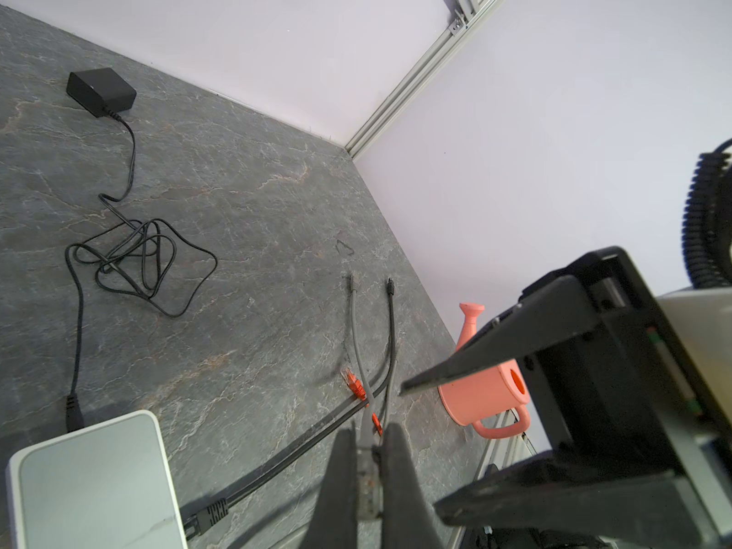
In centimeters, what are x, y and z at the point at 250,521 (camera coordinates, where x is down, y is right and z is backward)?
(18.5, -9.2, -24.8)

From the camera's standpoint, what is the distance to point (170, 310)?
0.284 metres

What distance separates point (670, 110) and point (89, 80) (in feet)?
2.856

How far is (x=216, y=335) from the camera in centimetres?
30.4

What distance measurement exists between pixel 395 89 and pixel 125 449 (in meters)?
0.838

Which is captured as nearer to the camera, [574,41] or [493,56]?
[574,41]

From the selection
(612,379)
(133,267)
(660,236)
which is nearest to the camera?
(612,379)

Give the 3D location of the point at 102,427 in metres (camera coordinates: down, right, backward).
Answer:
(0.091, -0.168, -0.195)

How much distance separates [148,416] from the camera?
0.215m

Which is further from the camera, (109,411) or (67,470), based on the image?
(109,411)

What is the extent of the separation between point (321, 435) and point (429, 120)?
0.720 meters

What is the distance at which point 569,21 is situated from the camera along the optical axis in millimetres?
616

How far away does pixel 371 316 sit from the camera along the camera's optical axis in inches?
20.19

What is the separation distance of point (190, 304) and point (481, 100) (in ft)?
2.371

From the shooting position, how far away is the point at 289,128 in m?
0.644

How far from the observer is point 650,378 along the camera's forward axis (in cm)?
11.0

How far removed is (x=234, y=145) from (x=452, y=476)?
1.879ft

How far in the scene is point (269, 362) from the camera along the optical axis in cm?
33.2

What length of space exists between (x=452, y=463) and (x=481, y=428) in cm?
9.4

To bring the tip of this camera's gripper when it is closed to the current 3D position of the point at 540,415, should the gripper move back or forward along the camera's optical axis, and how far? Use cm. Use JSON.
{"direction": "forward", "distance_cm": 6.8}

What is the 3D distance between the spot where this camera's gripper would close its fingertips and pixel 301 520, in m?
0.245

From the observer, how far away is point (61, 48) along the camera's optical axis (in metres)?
0.337

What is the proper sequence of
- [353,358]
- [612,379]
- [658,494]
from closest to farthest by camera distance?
[658,494] → [612,379] → [353,358]

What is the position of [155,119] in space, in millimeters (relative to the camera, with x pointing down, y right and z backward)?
(-184, -268, -385)

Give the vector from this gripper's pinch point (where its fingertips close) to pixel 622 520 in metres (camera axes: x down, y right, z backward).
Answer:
(0.023, 0.083, -0.004)

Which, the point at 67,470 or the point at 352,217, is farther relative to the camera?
the point at 352,217

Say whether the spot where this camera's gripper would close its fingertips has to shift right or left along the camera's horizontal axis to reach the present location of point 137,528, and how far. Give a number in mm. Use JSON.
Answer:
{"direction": "left", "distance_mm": 135}
